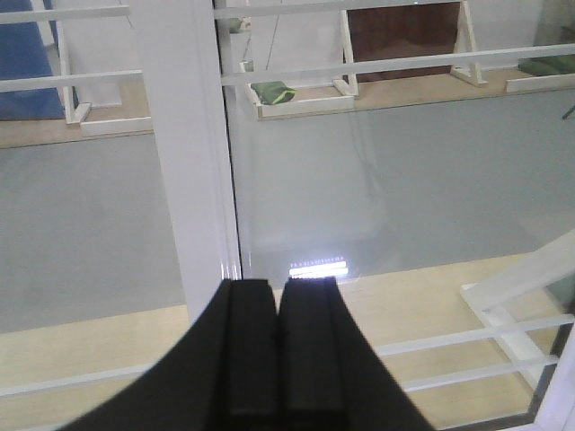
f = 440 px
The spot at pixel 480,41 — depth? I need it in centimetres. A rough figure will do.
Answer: Approx. 50 cm
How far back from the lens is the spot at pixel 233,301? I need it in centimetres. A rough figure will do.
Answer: Approx. 10 cm
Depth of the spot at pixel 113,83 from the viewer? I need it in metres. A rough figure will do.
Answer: Approx. 0.47 m
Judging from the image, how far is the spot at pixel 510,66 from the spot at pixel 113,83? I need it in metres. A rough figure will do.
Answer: Approx. 0.45 m
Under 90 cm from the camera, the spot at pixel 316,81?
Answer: Yep
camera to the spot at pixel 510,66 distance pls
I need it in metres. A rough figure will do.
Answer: Approx. 0.52 m
